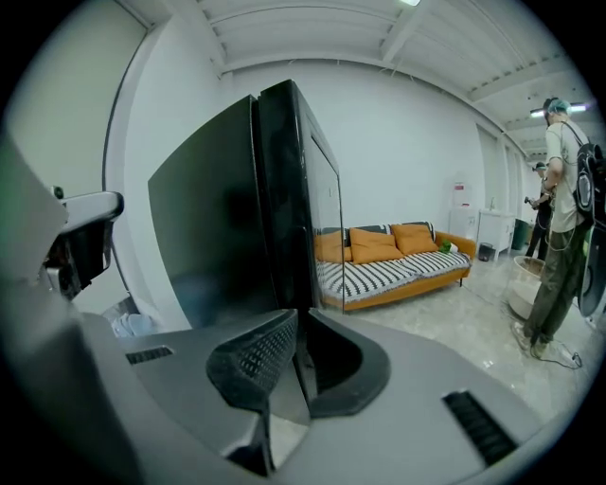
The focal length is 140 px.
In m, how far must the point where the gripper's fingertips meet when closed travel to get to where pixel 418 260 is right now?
1.508

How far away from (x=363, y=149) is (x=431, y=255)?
132.8 centimetres

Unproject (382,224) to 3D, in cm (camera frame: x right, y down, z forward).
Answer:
(89.2, -17.7, 152.0)

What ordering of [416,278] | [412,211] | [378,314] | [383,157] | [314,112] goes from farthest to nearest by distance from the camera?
[412,211] → [383,157] → [314,112] → [378,314] → [416,278]

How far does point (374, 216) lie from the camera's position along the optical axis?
1515mm

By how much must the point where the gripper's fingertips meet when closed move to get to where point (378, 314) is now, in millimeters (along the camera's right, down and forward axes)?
(655, 592, 986)

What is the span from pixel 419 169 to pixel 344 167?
1021 millimetres

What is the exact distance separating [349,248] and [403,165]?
47.52 inches

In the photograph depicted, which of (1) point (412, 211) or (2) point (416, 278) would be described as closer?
(2) point (416, 278)

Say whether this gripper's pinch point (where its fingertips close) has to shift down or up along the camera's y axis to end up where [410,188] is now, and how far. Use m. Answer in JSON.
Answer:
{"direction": "up", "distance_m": 0.686}

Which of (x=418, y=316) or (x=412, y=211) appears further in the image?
(x=412, y=211)

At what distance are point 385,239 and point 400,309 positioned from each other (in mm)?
701

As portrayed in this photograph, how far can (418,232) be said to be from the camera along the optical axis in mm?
1357

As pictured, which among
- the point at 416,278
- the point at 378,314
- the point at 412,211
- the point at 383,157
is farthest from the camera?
the point at 412,211

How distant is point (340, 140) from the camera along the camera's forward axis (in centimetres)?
130.9

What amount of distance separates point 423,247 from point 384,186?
2.622 feet

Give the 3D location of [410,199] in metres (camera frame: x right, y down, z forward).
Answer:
(1.292, -0.499, 1.475)

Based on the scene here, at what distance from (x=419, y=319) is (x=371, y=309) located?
17.68 inches

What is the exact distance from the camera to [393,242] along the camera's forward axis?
1.381 metres

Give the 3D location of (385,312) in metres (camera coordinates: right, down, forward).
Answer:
(0.726, 0.638, 1.096)

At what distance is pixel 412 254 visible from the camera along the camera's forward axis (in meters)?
1.264

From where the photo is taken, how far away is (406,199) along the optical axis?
1475 mm

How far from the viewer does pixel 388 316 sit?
3.429 ft

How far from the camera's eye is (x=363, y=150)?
4.388ft

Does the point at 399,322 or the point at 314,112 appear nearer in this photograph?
the point at 399,322

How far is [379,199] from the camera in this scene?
1.473 meters
